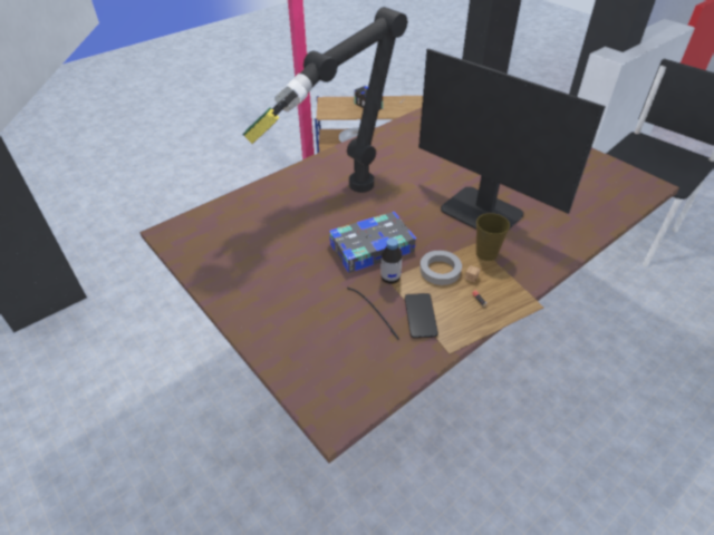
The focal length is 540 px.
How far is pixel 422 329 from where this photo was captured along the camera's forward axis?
133.7 centimetres

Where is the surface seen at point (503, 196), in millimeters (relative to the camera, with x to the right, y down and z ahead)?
(476, -230, 1742)

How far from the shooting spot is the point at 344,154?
1931 millimetres

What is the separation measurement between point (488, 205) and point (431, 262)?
11.81 inches

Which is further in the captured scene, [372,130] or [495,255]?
[372,130]

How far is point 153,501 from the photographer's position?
1.940 meters

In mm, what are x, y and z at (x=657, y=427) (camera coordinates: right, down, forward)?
(1193, 635, 2128)

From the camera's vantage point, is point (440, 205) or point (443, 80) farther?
point (440, 205)

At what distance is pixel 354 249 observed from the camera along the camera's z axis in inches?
58.70

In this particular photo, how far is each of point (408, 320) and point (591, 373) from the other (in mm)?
1336

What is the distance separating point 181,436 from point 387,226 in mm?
1244

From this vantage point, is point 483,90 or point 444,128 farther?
point 444,128

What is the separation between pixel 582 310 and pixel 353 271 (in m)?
1.541

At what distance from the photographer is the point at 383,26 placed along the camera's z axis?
1.469 meters

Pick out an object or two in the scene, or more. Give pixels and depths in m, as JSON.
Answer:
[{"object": "phone", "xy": [421, 315], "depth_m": 1.368}, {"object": "box", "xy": [369, 241], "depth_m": 1.514}, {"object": "bottle", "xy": [391, 262], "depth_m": 1.404}]

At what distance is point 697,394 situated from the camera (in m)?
2.235

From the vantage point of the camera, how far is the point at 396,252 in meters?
1.396

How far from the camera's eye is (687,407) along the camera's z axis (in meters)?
2.190
